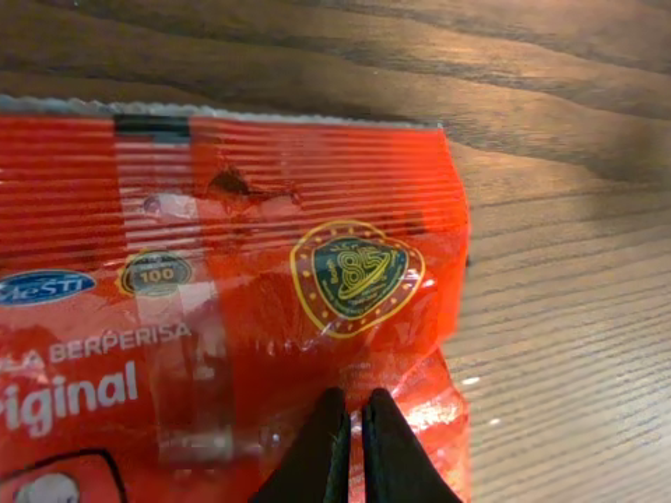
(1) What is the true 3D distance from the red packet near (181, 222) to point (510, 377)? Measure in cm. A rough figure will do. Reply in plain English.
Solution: Looks like 11 cm.
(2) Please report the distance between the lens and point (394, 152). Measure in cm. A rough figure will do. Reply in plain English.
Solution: I'd estimate 10 cm.
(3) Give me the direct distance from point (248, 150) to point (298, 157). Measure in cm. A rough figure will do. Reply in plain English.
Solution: It's about 1 cm.
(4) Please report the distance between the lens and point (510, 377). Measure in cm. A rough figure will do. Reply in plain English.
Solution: Looks like 14 cm.
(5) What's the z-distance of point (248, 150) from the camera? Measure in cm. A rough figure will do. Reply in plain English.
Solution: Roughly 9 cm from the viewpoint.
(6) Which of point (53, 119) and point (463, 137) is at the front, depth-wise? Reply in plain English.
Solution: Point (53, 119) is the nearer one.
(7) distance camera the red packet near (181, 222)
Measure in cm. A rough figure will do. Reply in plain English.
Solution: 8 cm.
